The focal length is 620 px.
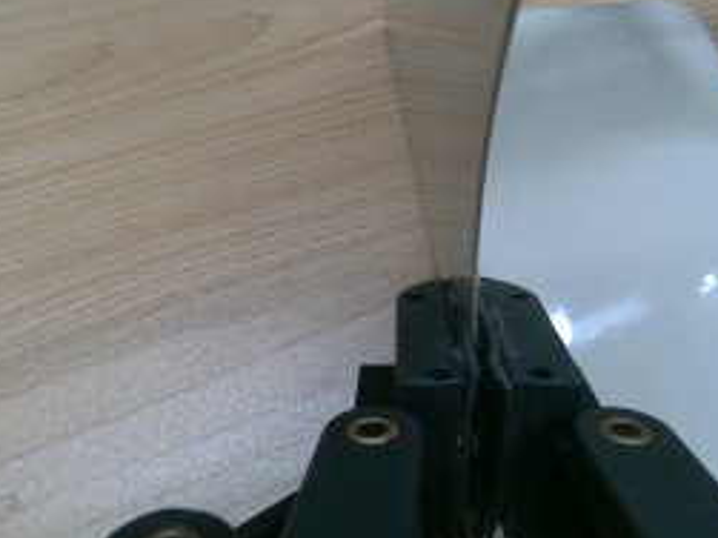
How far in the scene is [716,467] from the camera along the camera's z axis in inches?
3.97

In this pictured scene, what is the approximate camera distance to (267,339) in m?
0.120

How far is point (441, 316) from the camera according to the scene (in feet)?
0.298

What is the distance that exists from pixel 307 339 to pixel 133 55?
0.098 meters

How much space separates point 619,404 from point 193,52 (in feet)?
0.446

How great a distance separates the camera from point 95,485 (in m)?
0.105

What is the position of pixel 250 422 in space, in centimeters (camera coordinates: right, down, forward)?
(-1.9, 2.7, 11.0)

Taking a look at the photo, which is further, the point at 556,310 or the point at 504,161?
the point at 504,161

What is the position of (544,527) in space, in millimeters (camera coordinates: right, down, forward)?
(23, 32, 74)

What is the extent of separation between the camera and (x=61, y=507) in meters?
0.103

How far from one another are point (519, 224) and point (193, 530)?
0.096m

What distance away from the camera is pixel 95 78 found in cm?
16.4

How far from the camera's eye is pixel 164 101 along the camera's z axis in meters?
0.158

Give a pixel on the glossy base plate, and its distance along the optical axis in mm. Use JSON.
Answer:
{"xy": [707, 267], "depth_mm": 124}

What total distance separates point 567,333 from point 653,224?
0.116 ft

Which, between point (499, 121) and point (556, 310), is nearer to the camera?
point (556, 310)

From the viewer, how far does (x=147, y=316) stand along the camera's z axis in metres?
0.123

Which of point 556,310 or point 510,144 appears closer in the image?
point 556,310
